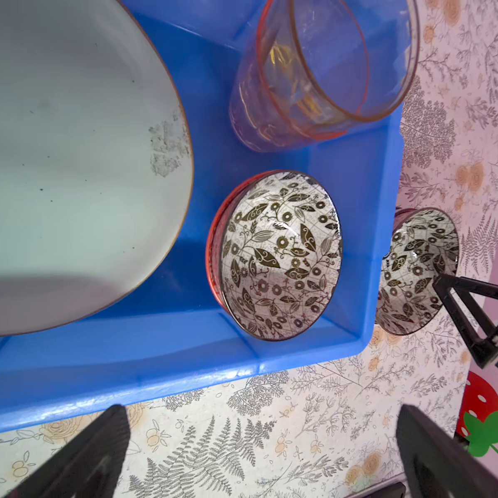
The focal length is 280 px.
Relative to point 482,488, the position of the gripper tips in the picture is higher.
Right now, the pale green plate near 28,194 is 18.3 centimetres from the gripper tips.
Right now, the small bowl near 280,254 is 17.0 centimetres from the gripper tips.
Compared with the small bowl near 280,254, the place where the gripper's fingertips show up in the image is lower.
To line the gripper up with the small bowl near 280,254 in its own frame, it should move 1.7 centimetres right and 2.1 centimetres down.
